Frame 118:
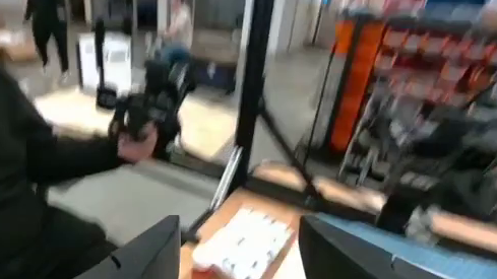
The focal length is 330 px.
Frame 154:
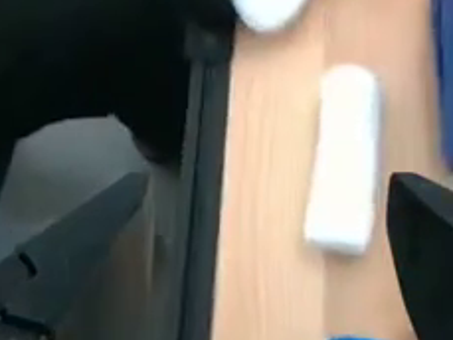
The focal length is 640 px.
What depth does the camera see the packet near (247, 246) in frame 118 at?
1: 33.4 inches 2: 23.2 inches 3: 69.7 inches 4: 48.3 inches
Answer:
2
